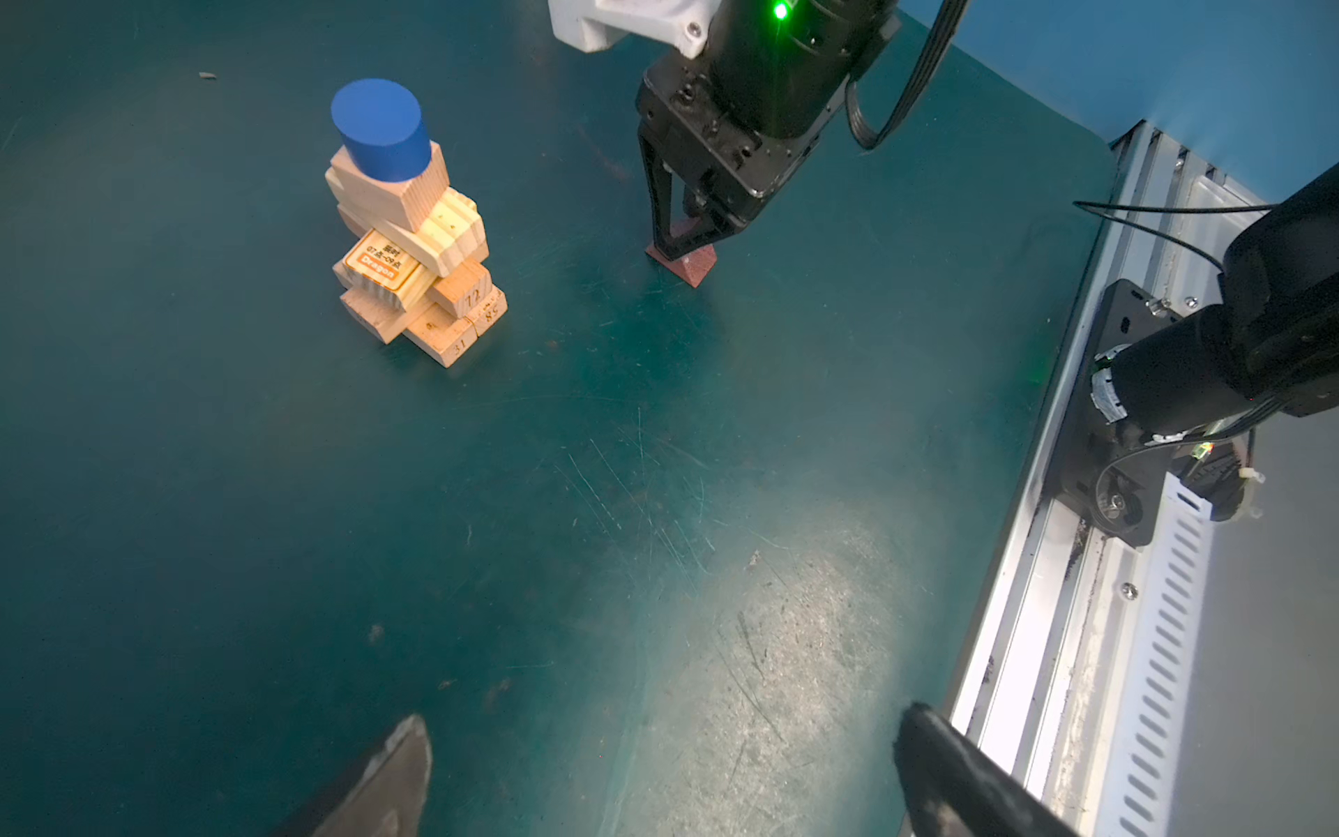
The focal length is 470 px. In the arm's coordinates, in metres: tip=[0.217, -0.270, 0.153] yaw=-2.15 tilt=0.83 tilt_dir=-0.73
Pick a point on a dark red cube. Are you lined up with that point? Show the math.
Dark red cube: at (689, 267)
Where the gripper would land, going straight down: (606, 687)
Error right in the picture ≈ 0.042 m
Error up in the picture ≈ 0.223 m
Picture right, in the arm's axes = (cos(yaw), sin(yaw)) = (cos(-2.15), sin(-2.15)) = (-0.547, -0.837)
Picture up, in the arm's axes = (-sin(yaw), cos(yaw)) = (0.837, -0.547)
Move = error right × picture right + error up × picture up = 0.042 × (-0.547, -0.837) + 0.223 × (0.837, -0.547) = (0.164, -0.157) m
New position = tip + move = (0.217, -0.270) + (0.164, -0.157) = (0.381, -0.427) m
Distance to move = √(0.164² + (-0.157)²) = 0.227 m
Lined up (within 0.02 m)? 0.227 ≥ 0.02, so no
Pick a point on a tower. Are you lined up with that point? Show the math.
Tower: at (413, 246)
Where the gripper would land, going straight down: (606, 687)
Error right in the picture ≈ -0.093 m
Error up in the picture ≈ 0.165 m
Picture right, in the arm's axes = (cos(yaw), sin(yaw)) = (cos(-2.15), sin(-2.15)) = (-0.547, -0.837)
Picture up, in the arm's axes = (-sin(yaw), cos(yaw)) = (0.837, -0.547)
Move = error right × picture right + error up × picture up = -0.093 × (-0.547, -0.837) + 0.165 × (0.837, -0.547) = (0.189, -0.012) m
New position = tip + move = (0.217, -0.270) + (0.189, -0.012) = (0.406, -0.282) m
Distance to move = √(0.189² + (-0.012)²) = 0.189 m
Lined up (within 0.02 m)? 0.189 ≥ 0.02, so no
